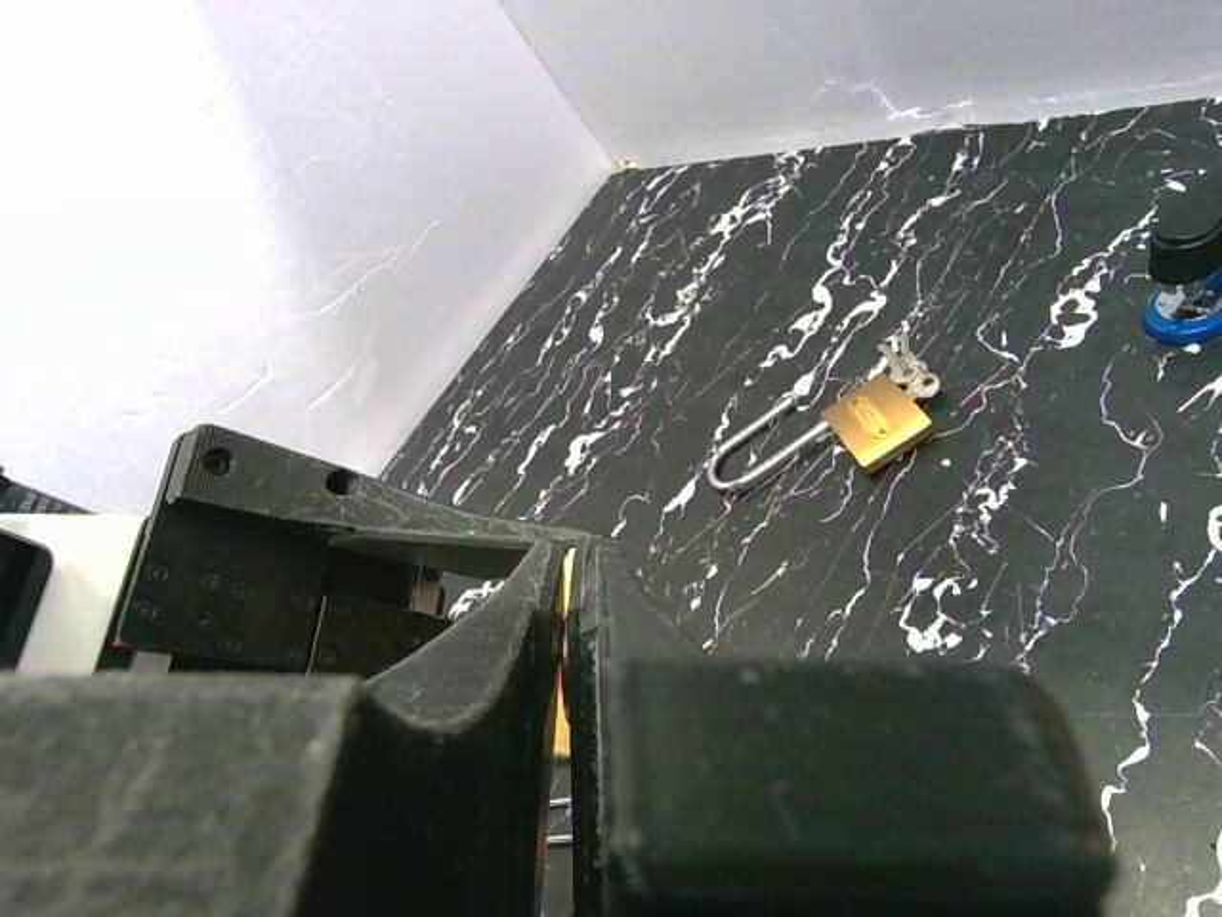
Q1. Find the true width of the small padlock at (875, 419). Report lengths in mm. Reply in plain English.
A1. A grasp on the small padlock at (875, 419) requires a jaw opening of about 45 millimetres.

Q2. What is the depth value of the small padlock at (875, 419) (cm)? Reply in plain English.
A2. The camera is separated from the small padlock at (875, 419) by 43.2 centimetres.

